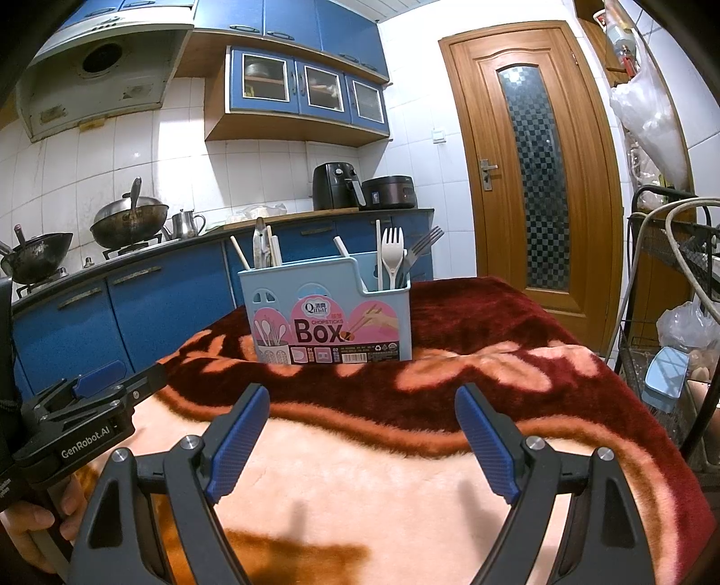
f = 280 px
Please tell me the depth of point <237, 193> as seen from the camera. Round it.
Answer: Its depth is about 1.20 m.
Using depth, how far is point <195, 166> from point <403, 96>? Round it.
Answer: I'd say 1.32 m.
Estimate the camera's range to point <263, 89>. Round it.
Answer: That's 0.88 m.
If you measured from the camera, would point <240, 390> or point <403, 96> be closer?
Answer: Should be point <240, 390>.
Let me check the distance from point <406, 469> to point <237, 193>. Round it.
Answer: Looks like 1.41 m.
